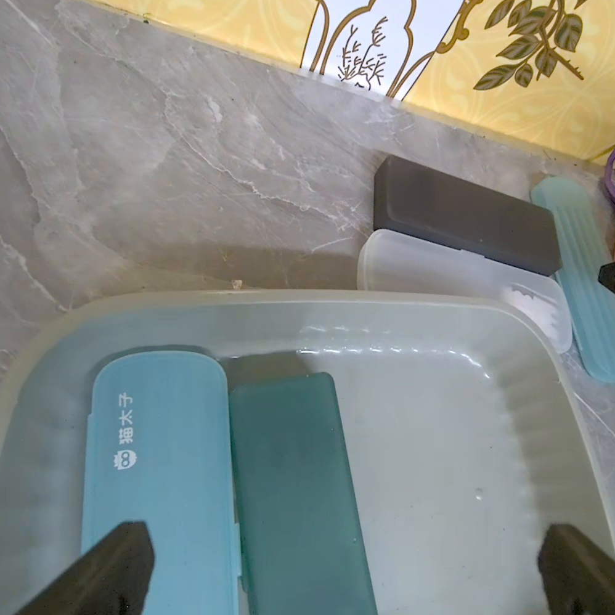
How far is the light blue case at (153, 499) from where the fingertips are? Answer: Estimated at 16.6cm.
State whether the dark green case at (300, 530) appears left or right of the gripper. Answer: Left, no doubt.
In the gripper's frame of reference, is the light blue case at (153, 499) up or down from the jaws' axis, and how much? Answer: The gripper should go 9.5cm down.
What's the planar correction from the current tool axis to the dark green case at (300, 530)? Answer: You'd move 2.2cm to the left and 12.6cm down.
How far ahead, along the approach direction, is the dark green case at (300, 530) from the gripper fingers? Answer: About 9.9cm, forward only.
